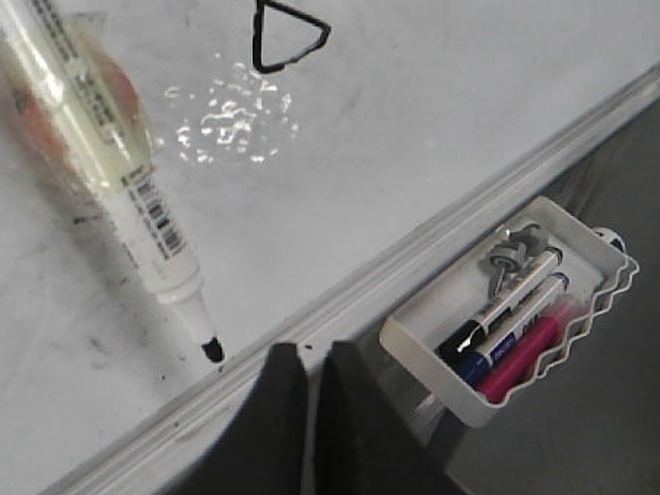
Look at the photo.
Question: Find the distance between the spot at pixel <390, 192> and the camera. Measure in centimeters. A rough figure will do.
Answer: 28 centimeters

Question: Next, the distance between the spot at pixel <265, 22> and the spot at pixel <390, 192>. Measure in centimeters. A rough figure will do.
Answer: 8 centimeters

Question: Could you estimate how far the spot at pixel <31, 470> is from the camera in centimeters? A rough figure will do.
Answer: 18 centimeters

